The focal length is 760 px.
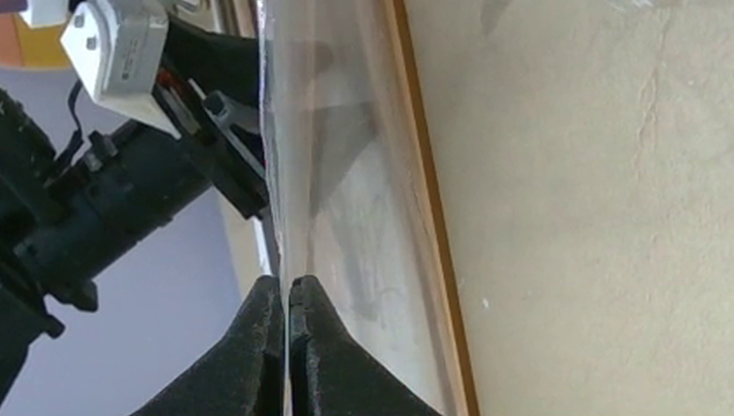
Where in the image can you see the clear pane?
[284,133]

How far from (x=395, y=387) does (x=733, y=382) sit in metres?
0.226

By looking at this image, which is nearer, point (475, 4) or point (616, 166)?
point (616, 166)

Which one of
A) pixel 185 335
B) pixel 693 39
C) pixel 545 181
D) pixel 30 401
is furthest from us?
pixel 185 335

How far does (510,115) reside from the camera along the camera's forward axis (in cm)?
34.7

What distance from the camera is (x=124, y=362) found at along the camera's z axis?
2.668 ft

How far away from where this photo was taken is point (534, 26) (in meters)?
0.320

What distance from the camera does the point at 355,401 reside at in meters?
0.085

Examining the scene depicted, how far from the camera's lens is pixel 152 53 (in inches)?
12.72

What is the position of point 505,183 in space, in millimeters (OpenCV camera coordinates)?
(64, -11, 362)

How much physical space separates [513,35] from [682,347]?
14.3 cm

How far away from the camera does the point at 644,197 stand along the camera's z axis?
291 millimetres

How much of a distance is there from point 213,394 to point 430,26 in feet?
1.065

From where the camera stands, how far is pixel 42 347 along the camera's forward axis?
776mm

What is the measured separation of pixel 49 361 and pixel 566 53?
0.669 metres

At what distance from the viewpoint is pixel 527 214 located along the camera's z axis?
1.160ft

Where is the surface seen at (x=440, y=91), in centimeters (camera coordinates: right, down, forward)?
(3.7, -5.9, 39.1)

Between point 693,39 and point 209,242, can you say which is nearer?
point 693,39
